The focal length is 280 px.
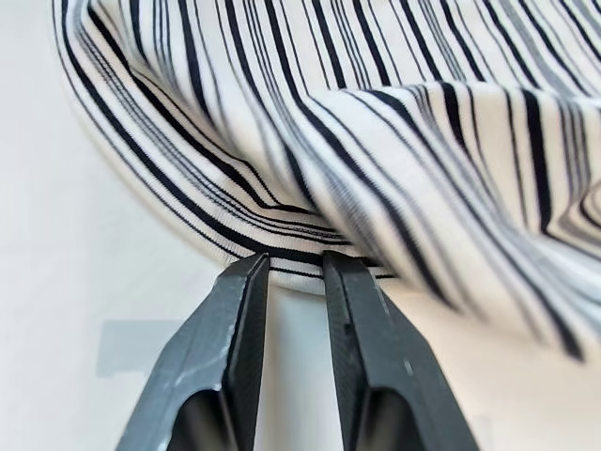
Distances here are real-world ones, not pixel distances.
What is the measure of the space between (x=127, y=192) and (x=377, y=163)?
0.09m

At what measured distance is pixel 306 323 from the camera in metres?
0.10

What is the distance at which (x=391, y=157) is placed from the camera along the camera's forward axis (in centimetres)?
8.7

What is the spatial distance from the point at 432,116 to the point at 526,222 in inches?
1.78

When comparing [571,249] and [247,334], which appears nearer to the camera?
[247,334]

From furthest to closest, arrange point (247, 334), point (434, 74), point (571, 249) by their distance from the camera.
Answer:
point (434, 74)
point (571, 249)
point (247, 334)

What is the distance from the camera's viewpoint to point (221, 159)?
10.6cm

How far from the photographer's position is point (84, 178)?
110 mm

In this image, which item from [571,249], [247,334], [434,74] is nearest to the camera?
[247,334]

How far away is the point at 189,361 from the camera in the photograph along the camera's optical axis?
57 mm

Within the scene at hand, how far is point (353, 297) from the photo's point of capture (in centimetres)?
6.7

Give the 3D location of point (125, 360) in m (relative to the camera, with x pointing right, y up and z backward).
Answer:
(-0.057, -0.039, -0.094)

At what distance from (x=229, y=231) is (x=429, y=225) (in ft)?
0.21

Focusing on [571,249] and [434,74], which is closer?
[571,249]

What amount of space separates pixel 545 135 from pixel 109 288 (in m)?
0.16

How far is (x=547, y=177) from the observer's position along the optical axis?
0.302 ft

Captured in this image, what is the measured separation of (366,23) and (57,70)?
0.13 m

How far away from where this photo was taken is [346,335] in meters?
0.06

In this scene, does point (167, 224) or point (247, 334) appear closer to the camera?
point (247, 334)

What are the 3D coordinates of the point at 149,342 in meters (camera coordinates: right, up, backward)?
(-0.050, -0.034, -0.096)

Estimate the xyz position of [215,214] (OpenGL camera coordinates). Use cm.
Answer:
(-3.0, 1.0, -10.3)

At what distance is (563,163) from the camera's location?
92 millimetres

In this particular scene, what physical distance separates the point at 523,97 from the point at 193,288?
0.428ft
